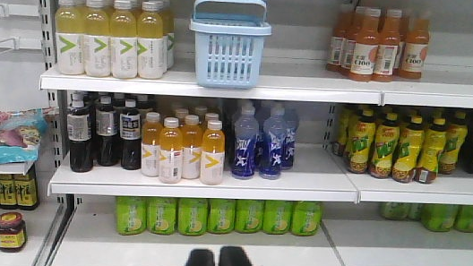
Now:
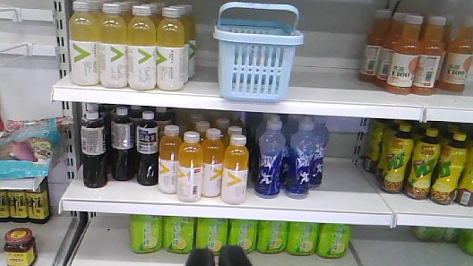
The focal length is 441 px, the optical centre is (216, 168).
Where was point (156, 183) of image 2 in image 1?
[139, 167]
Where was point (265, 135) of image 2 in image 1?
[240, 120]
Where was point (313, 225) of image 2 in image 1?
[286, 204]
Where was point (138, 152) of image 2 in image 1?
[121, 138]
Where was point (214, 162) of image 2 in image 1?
[193, 146]
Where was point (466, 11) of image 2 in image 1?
[422, 5]
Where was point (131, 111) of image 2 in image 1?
[114, 100]
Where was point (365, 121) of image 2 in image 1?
[333, 109]
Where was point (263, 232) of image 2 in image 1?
[241, 213]
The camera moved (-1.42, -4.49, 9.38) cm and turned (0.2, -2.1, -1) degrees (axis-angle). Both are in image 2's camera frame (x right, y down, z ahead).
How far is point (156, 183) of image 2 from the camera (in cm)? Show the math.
In image 1: (139, 167)
Lens distortion: small
Without the rotation = (139, 167) rotated by (-0.2, 2.1, 1) degrees = (156, 167)
Parallax in y = 167 - 183 = -16 px
Pixels from centre = 167 - 168 = -1 px
Depth = (focal length * move down - pixels from centre * move ahead) / parallax = (441 * (-4.49) - (-1) * 9.38) / (-16) = (-1980.09 - (-9.38)) / (-16) = -1970.71 / (-16) = 123.2 cm
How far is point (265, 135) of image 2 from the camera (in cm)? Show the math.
In image 1: (240, 120)
Lens distortion: small
Without the rotation = (240, 120) rotated by (-0.2, 2.1, 1) degrees = (257, 122)
Parallax in y = 122 - 135 = -13 px
Pixels from centre = 122 - 168 = -46 px
Depth = (focal length * move down - pixels from centre * move ahead) / parallax = (441 * (-4.49) - (-46) * 9.38) / (-13) = (-1980.09 - (-431.48)) / (-13) = -1548.61 / (-13) = 119.1 cm
